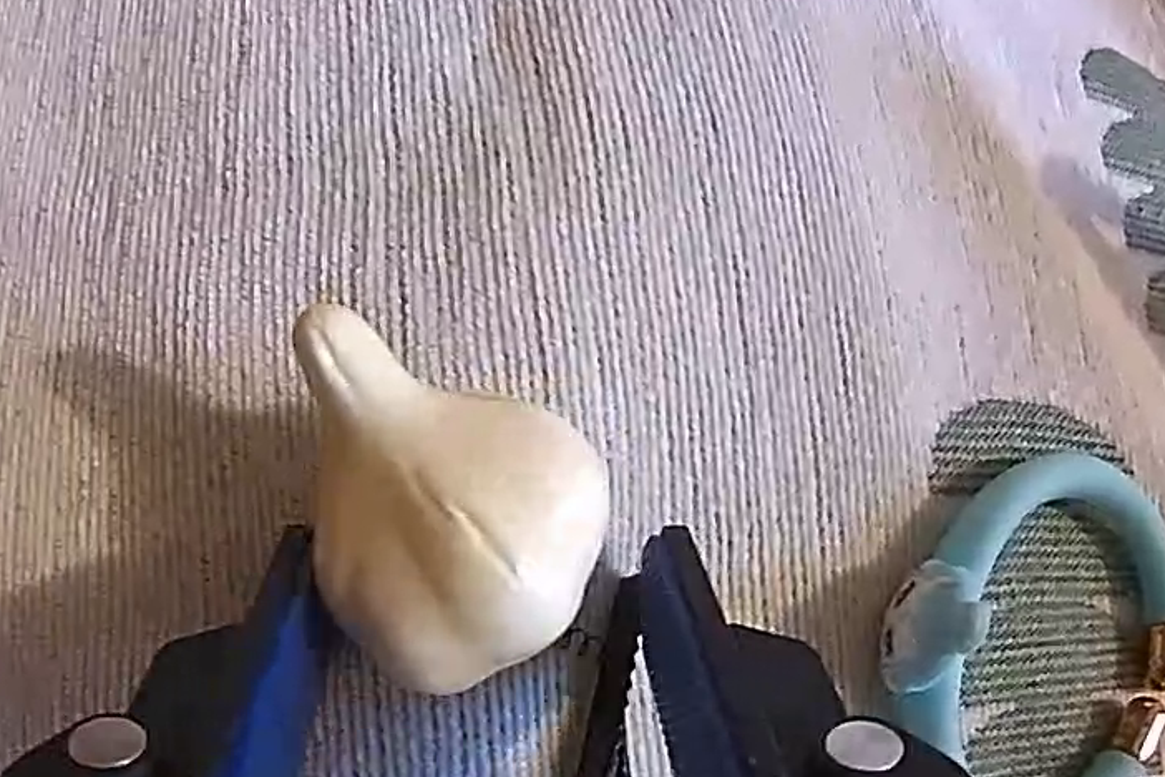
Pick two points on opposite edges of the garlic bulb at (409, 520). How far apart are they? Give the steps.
Physical size ≈ 2.8 cm
Opposite edges: (352, 634), (474, 394)
Apparent size = √((474 − 352)² + (634 − 394)²) = 269 px
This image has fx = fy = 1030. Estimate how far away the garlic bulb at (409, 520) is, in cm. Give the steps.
Distance = focal length × physical size / apparent size = 1030 × 2.8 / 269 = 10.7 cm
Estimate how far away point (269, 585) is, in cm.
10.6
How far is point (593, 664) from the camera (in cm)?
12.5
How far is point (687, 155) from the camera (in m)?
0.16
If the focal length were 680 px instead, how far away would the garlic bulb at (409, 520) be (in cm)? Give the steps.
Distance = focal length × physical size / apparent size = 680 × 2.8 / 269 = 7.1 cm
